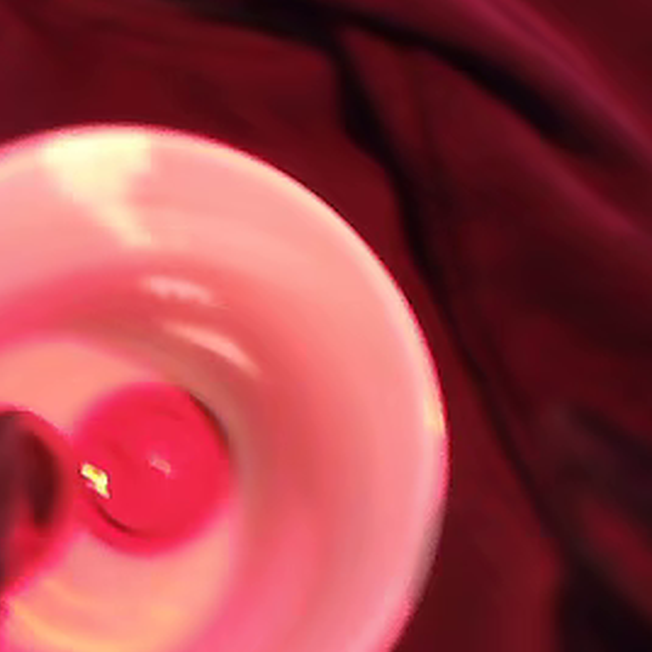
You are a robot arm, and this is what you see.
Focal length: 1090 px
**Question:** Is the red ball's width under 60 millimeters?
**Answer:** yes

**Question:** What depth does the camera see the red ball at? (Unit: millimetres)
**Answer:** 187 millimeters, roughly.

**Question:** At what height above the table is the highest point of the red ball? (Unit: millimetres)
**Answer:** It reaches 33 millimeters.

